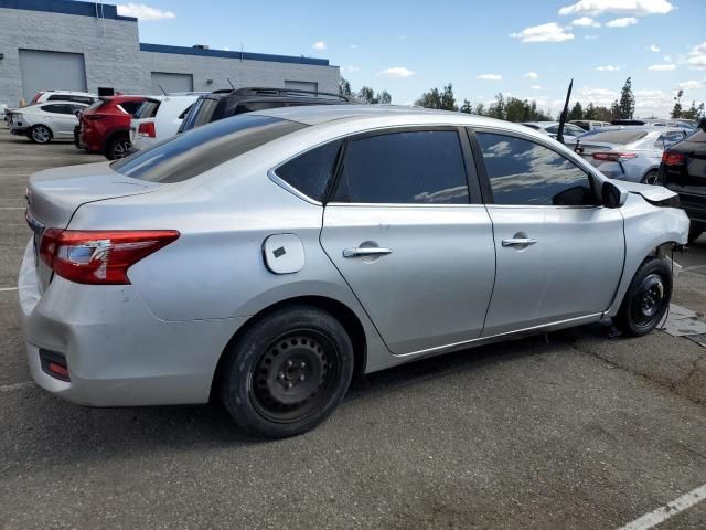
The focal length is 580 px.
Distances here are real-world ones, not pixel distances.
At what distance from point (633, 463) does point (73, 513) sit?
2.62 metres

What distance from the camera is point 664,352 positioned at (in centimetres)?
436

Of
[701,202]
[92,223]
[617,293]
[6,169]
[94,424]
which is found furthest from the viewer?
[6,169]

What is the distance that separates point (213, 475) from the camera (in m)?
2.68

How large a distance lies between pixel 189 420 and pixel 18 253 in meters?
4.28

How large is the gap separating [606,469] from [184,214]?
7.75 ft

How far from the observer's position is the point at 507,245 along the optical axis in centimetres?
348

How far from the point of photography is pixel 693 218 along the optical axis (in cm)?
719

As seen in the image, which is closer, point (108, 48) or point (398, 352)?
point (398, 352)

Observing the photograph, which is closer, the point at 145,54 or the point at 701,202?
the point at 701,202

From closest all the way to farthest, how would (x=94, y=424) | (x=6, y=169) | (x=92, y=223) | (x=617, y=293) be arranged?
(x=92, y=223), (x=94, y=424), (x=617, y=293), (x=6, y=169)

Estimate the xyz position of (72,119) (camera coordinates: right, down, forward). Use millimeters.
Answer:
(-10038, -5187, 20812)

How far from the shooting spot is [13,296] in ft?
16.1

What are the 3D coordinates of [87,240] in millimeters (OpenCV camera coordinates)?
(-1104, -103, 2422)

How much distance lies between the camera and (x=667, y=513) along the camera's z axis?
259 centimetres

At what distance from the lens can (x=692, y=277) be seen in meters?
6.55

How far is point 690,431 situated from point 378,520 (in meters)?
1.97

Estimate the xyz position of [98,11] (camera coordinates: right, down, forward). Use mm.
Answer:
(-15426, -15359, 35312)

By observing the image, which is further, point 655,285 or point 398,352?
point 655,285

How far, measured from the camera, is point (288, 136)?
9.96ft

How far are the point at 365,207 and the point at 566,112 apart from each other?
7.66 ft

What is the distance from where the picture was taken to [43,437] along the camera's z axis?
2895mm

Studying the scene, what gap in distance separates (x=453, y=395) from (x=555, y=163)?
65.5 inches
